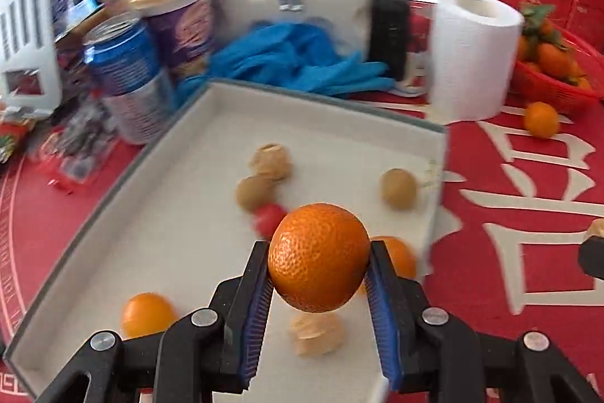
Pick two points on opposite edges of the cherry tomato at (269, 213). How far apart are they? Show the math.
True size ≈ 2.2 cm
Edges: (257, 233), (276, 203)
Size in pixels = √((276 − 257)² + (233 − 203)²) = 36 px
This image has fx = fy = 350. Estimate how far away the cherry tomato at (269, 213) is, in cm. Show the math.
Depth = focal length × true size / size in pixels = 350 × 2.2 / 36 = 21.4 cm
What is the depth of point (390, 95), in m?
0.321
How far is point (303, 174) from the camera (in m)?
0.256
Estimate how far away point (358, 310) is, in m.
0.186
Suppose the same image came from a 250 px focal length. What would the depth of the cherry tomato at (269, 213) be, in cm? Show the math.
Depth = focal length × true size / size in pixels = 250 × 2.2 / 36 = 15.3 cm
